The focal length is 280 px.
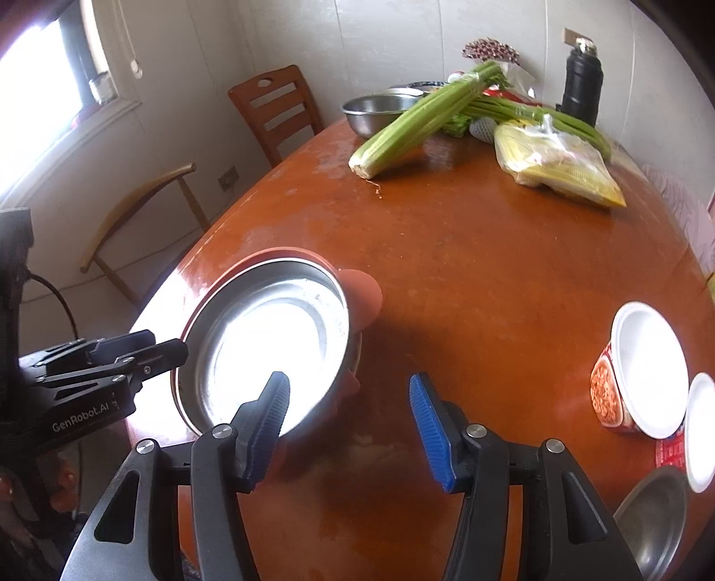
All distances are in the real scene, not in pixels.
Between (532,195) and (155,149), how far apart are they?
3.571 feet

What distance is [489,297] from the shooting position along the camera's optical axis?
0.708ft

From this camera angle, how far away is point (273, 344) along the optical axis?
0.17m

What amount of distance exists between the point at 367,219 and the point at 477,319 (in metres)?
0.16

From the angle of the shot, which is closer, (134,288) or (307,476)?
(307,476)

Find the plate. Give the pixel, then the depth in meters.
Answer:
[268, 353], 0.172 meters

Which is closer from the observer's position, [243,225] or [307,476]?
[307,476]

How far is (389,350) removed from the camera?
203mm

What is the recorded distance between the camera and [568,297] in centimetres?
20.2

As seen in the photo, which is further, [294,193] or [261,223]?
[294,193]

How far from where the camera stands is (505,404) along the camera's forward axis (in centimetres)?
16.4

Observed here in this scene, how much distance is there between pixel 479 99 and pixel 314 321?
48.4 cm

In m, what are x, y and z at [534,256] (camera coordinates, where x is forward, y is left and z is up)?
(0.235, -0.185, 0.051)

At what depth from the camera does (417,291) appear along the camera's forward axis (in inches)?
9.07

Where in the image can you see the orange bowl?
(364, 297)

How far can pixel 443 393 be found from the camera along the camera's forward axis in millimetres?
177

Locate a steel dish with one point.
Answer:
[653,519]

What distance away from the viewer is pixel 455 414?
85mm

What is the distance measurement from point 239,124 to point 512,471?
4.534ft

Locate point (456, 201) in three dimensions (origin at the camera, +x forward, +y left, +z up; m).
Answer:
(0.297, -0.123, 0.125)
